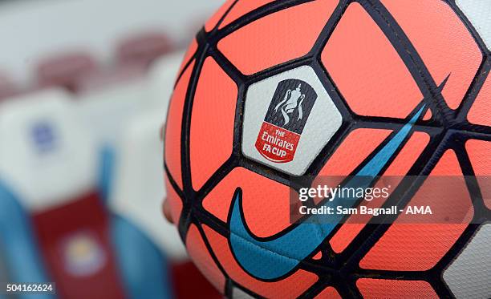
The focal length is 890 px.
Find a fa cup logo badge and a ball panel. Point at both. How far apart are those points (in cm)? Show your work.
Fa cup logo badge: pixel (286, 120), depth: about 42.8 cm
Ball panel: pixel (212, 121), depth: about 45.3 cm
Difference in the image plane: about 3.6 cm
Depth difference = 45.3 - 42.8 = 2.5 cm
Total distance = sqrt(difference in the image plane^2 + depth difference^2) = sqrt(3.6^2 + 2.5^2) = 4.4 cm
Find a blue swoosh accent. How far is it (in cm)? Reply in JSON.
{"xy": [305, 232], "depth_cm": 43.5}
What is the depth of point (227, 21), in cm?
47.3
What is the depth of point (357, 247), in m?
0.430
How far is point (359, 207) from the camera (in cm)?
42.5
